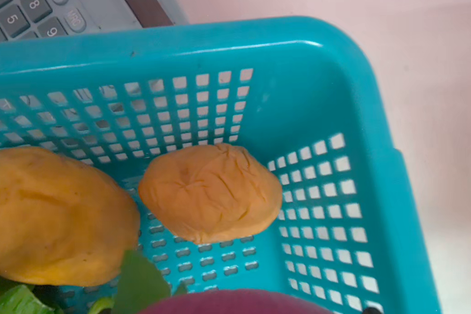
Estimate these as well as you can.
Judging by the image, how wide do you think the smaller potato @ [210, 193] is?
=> 0.052 metres
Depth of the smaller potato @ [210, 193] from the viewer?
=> 0.163 metres
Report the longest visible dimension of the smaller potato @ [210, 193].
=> 0.077 metres
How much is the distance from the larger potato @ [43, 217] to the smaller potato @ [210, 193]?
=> 0.079 metres
